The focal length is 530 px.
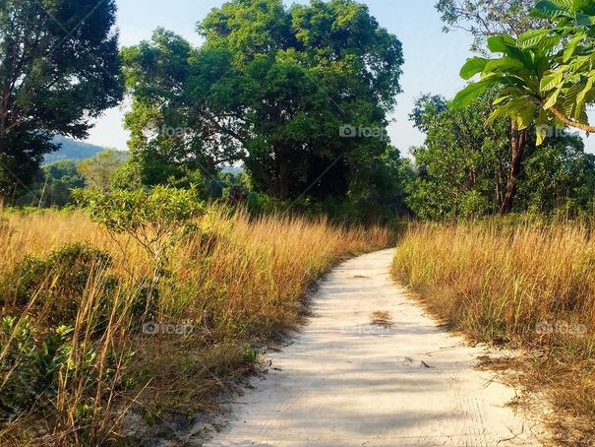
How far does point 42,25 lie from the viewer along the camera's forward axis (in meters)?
22.8

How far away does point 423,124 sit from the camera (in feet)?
51.3

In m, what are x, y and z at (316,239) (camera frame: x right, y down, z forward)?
(0.51, 0.40, 13.58)

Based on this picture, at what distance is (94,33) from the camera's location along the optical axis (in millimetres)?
23658

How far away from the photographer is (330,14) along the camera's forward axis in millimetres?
27358

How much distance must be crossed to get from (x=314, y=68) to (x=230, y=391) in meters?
21.7

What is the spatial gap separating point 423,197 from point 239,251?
8872 millimetres

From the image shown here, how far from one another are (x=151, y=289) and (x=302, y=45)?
24.4 meters

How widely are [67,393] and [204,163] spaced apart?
794 inches

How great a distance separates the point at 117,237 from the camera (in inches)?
317

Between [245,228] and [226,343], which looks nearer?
[226,343]

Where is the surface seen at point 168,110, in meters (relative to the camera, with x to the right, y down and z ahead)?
(-5.29, -4.70, 22.15)

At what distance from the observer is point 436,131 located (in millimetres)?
14732

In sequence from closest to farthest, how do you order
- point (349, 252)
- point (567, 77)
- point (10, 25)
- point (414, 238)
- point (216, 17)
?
point (567, 77), point (414, 238), point (349, 252), point (10, 25), point (216, 17)

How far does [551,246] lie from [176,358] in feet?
17.0

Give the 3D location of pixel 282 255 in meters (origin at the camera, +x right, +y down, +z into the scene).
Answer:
(-0.24, 0.56, 9.47)

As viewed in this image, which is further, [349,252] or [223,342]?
[349,252]

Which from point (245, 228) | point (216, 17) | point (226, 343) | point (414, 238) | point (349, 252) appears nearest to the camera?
point (226, 343)

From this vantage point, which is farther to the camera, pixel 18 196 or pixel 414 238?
pixel 18 196

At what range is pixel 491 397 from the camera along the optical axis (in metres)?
4.10

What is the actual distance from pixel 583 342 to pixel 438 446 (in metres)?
2.30

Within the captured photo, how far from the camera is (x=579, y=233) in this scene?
25.7ft

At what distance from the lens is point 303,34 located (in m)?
27.1
